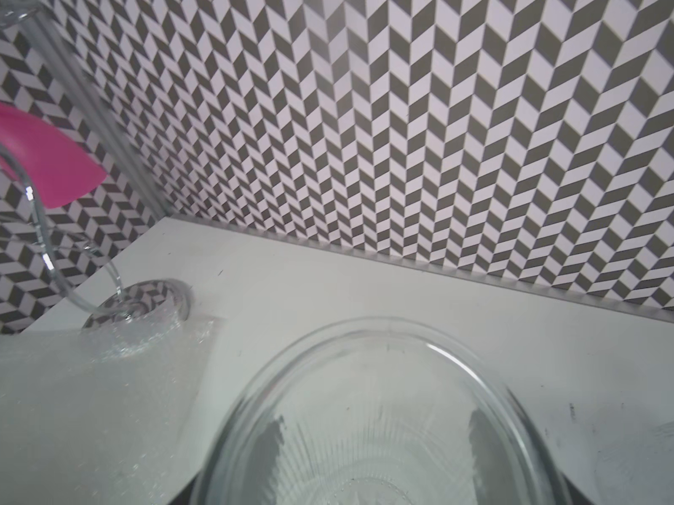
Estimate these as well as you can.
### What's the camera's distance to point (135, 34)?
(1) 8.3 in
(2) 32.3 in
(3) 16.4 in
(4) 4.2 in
3

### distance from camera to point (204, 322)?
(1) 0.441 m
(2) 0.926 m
1

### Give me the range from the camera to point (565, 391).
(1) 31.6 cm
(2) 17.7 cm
1

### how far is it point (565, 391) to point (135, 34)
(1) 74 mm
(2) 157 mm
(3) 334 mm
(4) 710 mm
4

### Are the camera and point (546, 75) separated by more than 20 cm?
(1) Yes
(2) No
1

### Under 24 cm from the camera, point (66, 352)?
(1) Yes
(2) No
2

